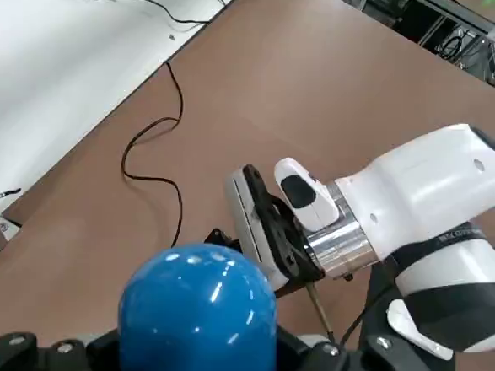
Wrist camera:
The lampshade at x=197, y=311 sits 5.4 cm from the gripper's fingertips.
